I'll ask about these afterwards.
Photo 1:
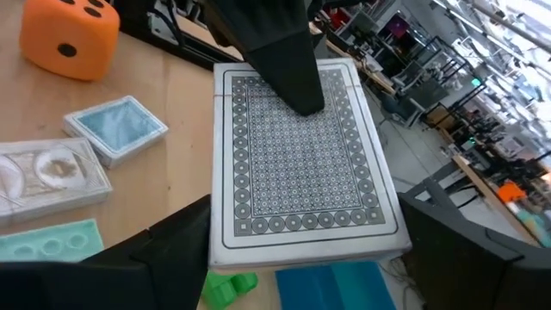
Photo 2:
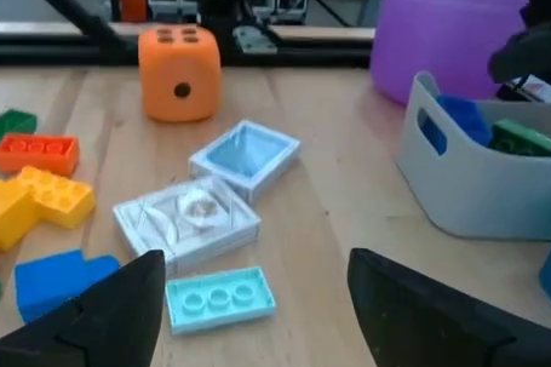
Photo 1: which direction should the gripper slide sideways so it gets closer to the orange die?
left
